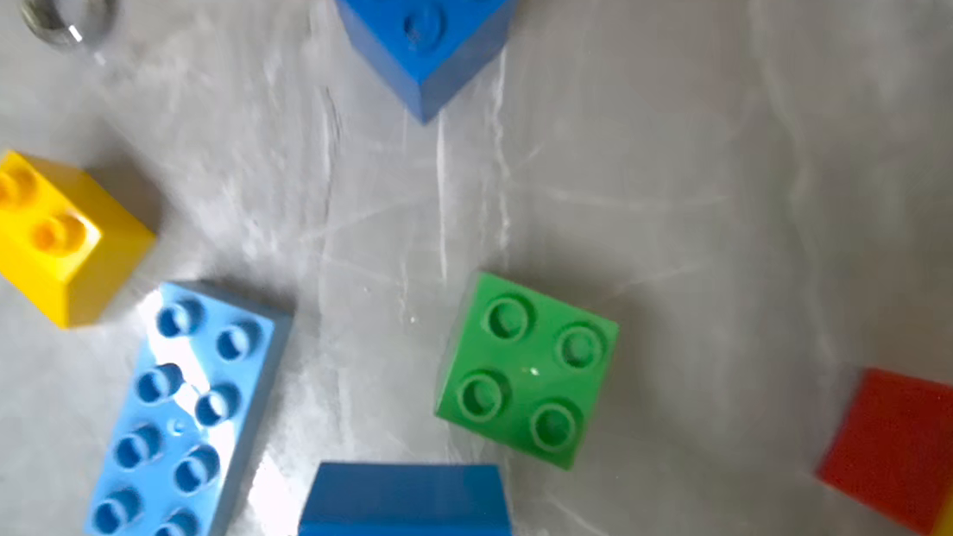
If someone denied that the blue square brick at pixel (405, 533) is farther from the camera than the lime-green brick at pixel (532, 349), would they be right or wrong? Right
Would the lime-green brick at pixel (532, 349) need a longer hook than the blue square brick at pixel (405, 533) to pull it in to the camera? Yes
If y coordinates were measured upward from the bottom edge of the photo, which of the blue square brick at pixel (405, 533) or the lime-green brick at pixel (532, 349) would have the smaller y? The blue square brick
